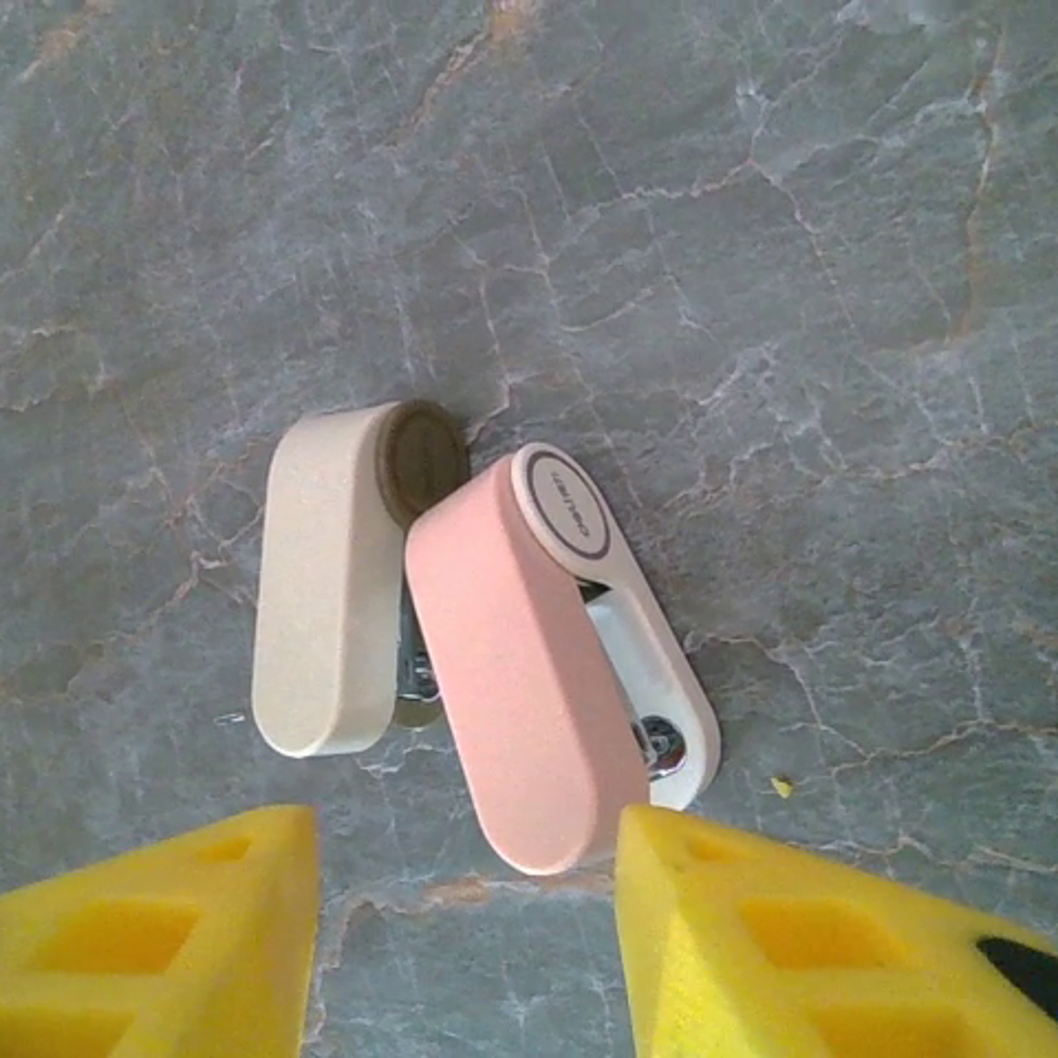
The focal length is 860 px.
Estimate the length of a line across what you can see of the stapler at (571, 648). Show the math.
True size ≈ 3.9 cm
Edge pixels: (445, 711), (658, 605)
Size in pixels = √((658 − 445)² + (711 − 605)²) = 238 px
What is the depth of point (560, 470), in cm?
14.6
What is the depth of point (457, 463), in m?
0.169
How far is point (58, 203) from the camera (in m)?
0.258
